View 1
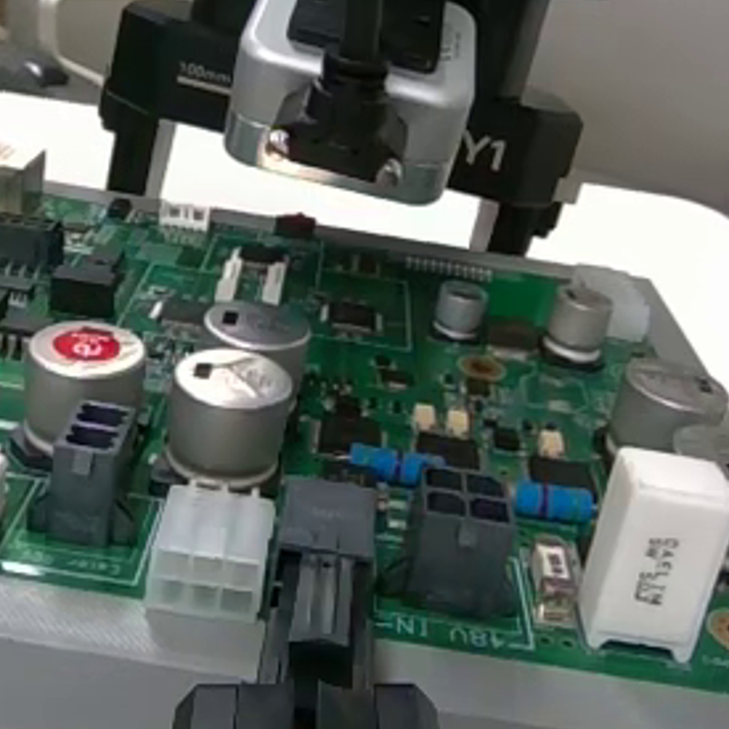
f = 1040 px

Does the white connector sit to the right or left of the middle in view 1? left
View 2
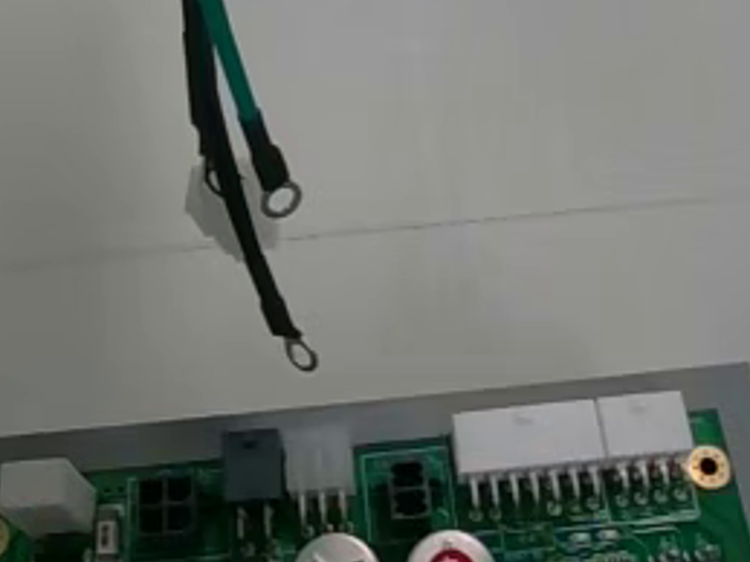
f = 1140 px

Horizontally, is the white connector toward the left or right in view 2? right
